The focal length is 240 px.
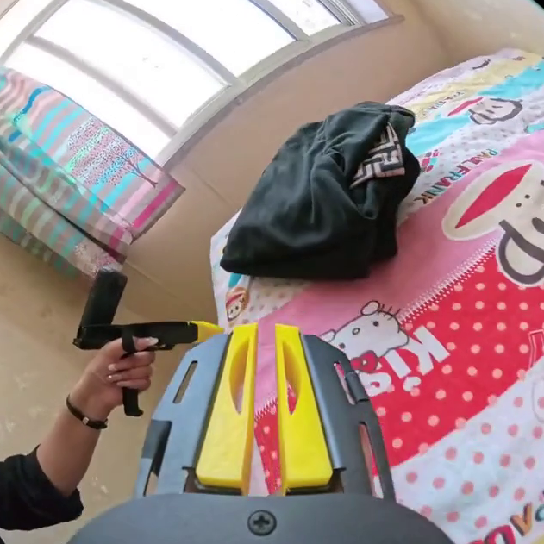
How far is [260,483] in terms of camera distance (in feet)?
0.554

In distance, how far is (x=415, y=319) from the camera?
0.627ft

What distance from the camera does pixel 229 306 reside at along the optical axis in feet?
1.214

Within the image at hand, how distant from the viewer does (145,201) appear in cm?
93.3

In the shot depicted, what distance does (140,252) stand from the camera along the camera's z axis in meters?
1.091

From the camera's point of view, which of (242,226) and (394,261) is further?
(242,226)

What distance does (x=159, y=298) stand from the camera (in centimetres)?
123.3

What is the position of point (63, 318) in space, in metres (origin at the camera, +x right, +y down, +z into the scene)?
(-0.966, 0.150, 0.856)

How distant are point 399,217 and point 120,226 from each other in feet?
3.123

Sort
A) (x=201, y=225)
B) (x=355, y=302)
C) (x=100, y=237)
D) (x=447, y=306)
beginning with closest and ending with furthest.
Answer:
(x=447, y=306) < (x=355, y=302) < (x=100, y=237) < (x=201, y=225)

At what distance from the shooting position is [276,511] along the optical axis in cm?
3.4

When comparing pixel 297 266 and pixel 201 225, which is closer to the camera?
pixel 297 266

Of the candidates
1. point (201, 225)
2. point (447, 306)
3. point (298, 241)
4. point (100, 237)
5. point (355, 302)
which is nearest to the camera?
point (447, 306)

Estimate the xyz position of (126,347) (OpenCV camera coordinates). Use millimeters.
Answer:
(-175, 82, 246)

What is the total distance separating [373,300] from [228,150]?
0.979 metres

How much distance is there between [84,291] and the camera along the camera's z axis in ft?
3.496

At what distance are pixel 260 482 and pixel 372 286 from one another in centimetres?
23.0

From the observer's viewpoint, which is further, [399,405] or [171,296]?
[171,296]

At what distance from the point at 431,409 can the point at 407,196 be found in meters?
0.278

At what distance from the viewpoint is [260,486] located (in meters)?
0.167

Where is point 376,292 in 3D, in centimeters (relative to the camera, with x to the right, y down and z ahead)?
(10.8, 1.7, 23.8)

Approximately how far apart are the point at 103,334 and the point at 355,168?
364mm

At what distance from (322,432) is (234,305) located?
1.012ft
